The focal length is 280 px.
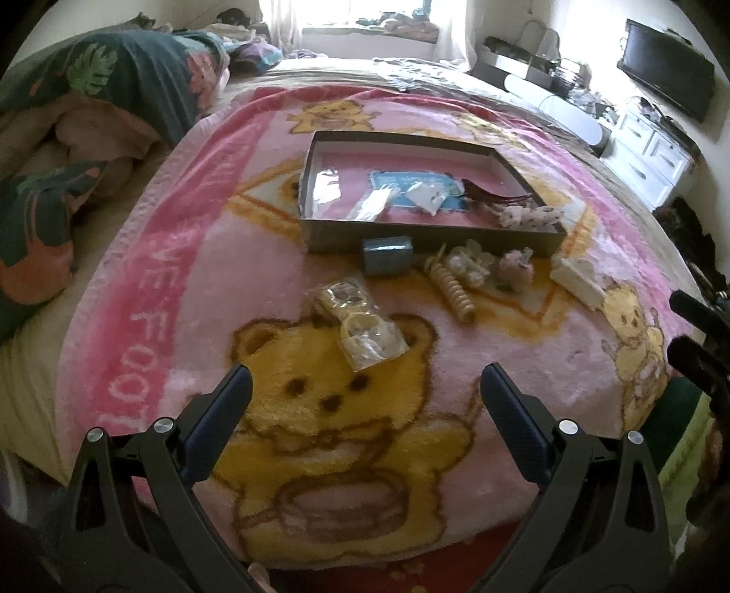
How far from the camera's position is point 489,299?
242mm

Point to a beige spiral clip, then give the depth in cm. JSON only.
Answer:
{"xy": [453, 289], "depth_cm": 23.0}

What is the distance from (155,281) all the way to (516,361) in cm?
34.2

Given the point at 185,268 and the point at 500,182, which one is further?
the point at 500,182

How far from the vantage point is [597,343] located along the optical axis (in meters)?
0.218

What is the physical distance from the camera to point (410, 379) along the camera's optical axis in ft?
0.614

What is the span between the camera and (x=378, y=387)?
0.598 feet

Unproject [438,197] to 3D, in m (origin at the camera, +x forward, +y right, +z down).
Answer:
(0.318, 0.089, -0.112)

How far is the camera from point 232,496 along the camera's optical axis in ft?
0.442

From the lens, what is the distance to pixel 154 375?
0.172m

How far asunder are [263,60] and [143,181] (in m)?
0.969

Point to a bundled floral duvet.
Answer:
(91, 114)

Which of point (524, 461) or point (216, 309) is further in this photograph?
point (216, 309)

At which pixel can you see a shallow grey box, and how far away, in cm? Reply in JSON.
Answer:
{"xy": [437, 240], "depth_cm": 25.2}

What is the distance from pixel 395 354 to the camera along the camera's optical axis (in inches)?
7.70

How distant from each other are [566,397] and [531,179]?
1.350 ft

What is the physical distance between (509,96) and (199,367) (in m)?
1.585

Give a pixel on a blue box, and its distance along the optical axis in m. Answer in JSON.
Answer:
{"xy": [387, 255], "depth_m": 0.231}

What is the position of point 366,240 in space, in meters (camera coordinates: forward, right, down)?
(0.238, 0.001, -0.043)

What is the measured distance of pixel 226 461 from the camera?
14.5 cm

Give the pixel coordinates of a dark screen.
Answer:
(661, 82)

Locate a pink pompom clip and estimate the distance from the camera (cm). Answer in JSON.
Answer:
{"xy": [515, 269], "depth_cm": 23.2}
